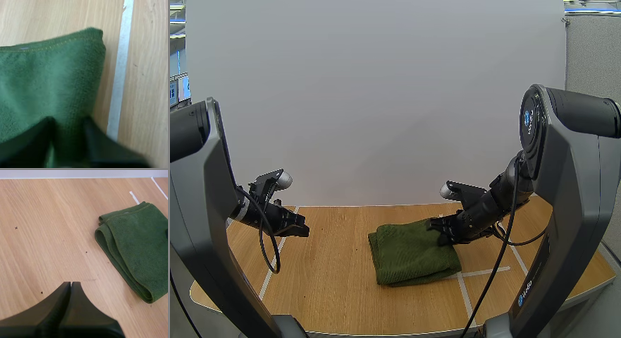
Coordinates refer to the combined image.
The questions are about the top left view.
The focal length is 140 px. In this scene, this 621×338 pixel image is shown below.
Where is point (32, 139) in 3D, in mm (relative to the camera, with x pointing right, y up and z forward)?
(-28, -30, 73)

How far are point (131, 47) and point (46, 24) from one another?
0.140m

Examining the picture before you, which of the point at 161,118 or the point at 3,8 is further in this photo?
the point at 3,8

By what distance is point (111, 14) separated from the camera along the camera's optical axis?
7.10 inches

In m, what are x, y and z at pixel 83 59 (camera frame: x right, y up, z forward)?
(0.000, 0.020, 0.116)

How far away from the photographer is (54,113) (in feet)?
0.374

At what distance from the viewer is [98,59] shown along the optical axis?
0.121m

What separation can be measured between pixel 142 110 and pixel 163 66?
2.02 inches

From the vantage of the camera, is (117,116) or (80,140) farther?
(117,116)

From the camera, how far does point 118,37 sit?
0.168 m

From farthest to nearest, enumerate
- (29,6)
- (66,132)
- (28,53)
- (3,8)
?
1. (3,8)
2. (29,6)
3. (28,53)
4. (66,132)

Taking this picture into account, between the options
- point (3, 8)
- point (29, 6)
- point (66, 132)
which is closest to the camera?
point (66, 132)

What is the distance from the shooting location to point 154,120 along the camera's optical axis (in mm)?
133

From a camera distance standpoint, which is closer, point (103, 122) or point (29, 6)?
point (103, 122)

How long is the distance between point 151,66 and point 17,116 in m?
0.154

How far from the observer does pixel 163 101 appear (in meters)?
0.134

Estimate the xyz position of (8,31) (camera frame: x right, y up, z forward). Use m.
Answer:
(-0.136, 0.095, 0.246)

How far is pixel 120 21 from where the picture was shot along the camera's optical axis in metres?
0.173

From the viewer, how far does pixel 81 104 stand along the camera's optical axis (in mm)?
114

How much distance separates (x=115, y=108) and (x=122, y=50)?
0.226 feet

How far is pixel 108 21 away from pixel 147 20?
1.89 inches

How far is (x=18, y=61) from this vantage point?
0.511 feet

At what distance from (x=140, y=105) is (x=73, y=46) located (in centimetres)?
9.1
